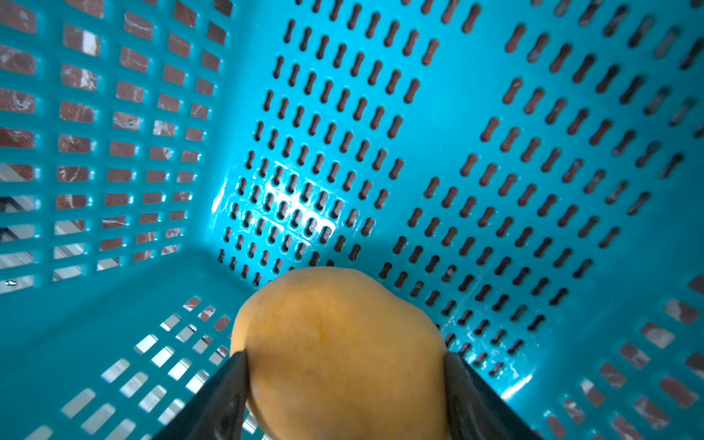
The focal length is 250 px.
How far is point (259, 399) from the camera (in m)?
0.084
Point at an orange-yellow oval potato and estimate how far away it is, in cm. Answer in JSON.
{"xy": [345, 349], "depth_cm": 8.1}
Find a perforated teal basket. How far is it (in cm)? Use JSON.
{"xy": [463, 149], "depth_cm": 10.8}
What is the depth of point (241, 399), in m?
0.089
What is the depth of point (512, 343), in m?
0.122
